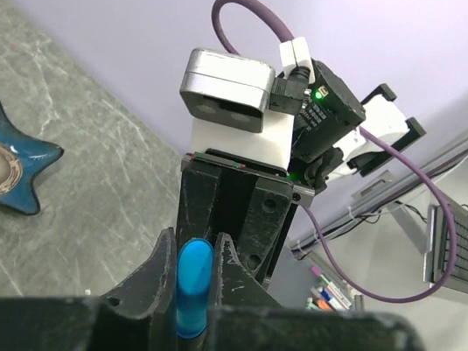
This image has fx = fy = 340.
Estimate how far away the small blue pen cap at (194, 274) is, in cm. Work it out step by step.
Actual size: about 3.7 cm
Endpoints: (192, 338), (196, 238)
Size in the image = sqrt((196 - 192)^2 + (338 - 238)^2) = 100 px
Distance from the camera = focal length * actual size / size in the image = 340 * 3.7 / 100 = 12.6 cm
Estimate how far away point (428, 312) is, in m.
1.048
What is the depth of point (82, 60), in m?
0.805
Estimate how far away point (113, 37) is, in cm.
77.2
